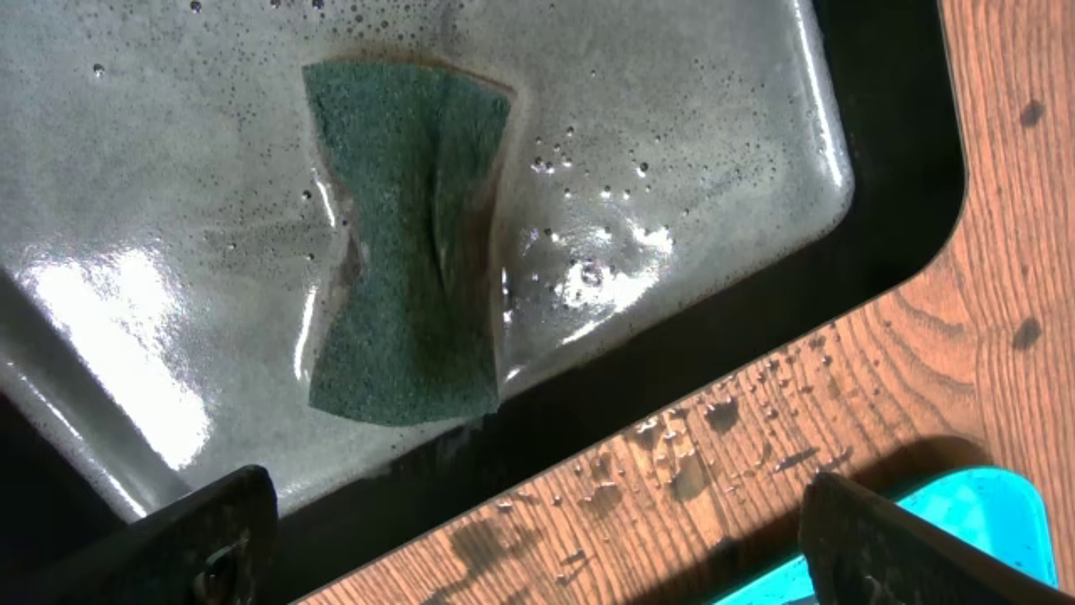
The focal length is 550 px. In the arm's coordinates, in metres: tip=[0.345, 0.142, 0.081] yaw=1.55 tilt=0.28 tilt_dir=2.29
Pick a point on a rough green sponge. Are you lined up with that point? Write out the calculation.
Rough green sponge: at (409, 118)
Going straight down, the gripper lands at: (491, 371)
Error right in the picture ≈ -0.018 m
Error up in the picture ≈ 0.065 m
Picture right, in the arm's axes = (cos(yaw), sin(yaw)) = (cos(1.55), sin(1.55)) = (0.021, 1.000)
Picture up, in the arm's axes = (-sin(yaw), cos(yaw)) = (-1.000, 0.021)
Move = error right × picture right + error up × picture up = -0.018 × (0.021, 1.000) + 0.065 × (-1.000, 0.021) = (-0.065, -0.017) m
Goal = tip + move = (0.345, 0.142) + (-0.065, -0.017) = (0.280, 0.125) m
Distance to move = √((-0.065)² + (-0.017)²) = 0.067 m
Lined up (within 0.02 m)? 0.067 ≥ 0.02, so no
